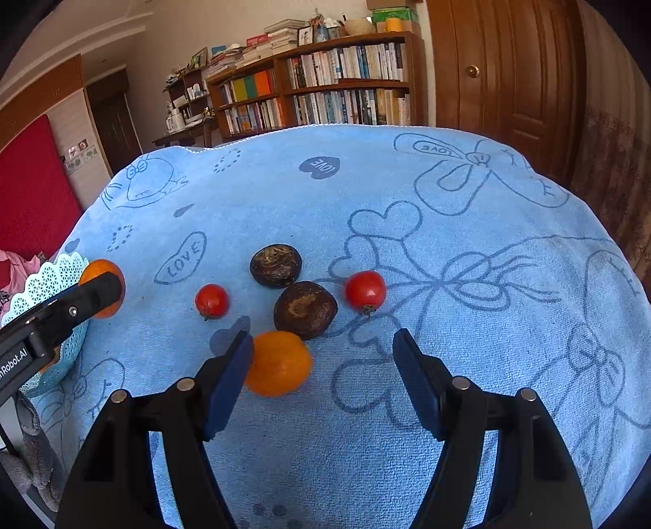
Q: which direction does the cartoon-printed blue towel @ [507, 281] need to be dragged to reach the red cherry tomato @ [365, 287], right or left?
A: Left
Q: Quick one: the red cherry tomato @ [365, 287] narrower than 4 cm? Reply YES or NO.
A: YES
